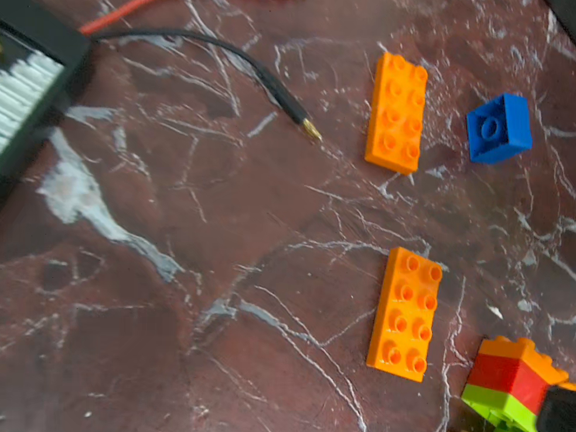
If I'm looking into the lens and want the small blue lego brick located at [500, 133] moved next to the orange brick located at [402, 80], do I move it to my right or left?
Right.
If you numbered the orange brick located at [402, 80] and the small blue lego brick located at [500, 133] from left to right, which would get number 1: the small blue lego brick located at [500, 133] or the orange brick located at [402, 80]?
The orange brick.
